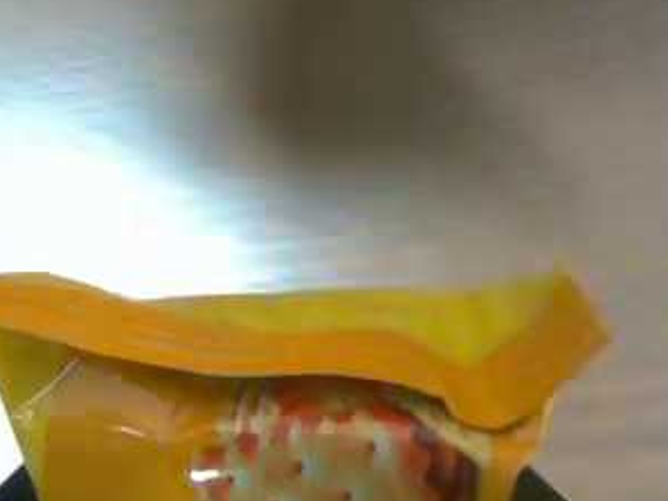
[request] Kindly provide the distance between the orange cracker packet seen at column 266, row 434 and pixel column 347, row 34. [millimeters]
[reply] Roughly 89 millimetres.
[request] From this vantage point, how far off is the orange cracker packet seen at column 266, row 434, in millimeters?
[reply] Roughly 66 millimetres.
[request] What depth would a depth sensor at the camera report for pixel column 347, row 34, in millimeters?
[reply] Roughly 134 millimetres.
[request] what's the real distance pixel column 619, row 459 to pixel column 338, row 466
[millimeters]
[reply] Roughly 147 millimetres.
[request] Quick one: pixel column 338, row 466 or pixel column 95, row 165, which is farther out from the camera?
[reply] Pixel column 95, row 165.
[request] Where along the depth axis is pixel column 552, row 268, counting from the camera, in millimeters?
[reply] Roughly 164 millimetres.
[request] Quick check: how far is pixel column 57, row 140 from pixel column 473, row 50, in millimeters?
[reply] Roughly 81 millimetres.
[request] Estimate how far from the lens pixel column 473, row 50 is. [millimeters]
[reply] Roughly 139 millimetres.
